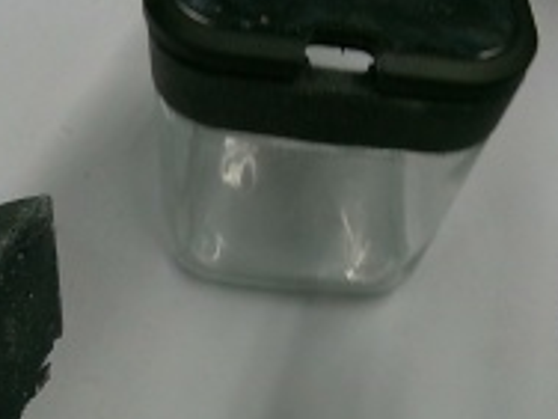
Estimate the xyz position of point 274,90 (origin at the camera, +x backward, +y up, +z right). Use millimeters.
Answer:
(-114, 21, -1)

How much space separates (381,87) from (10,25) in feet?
0.576

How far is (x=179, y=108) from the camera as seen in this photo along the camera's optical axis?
12.2cm

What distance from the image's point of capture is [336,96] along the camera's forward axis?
0.375ft

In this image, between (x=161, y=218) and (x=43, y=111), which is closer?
(x=161, y=218)

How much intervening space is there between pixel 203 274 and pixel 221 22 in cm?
8.5

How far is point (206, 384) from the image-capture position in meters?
0.165

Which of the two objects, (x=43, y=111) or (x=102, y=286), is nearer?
(x=102, y=286)

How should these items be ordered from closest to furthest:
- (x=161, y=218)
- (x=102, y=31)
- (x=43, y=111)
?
(x=161, y=218) → (x=43, y=111) → (x=102, y=31)

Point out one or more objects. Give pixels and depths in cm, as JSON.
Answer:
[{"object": "jar", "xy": [327, 87], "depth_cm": 11.3}]

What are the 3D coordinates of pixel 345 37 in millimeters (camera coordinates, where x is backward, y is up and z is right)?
(-113, 30, 12)

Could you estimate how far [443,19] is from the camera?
11.7 centimetres

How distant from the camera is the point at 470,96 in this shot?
0.114 metres

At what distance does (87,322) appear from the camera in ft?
0.559

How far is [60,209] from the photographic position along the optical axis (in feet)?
0.623

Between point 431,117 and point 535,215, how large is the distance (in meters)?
0.107

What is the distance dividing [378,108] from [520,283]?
10.2cm

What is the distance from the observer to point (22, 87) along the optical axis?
217mm
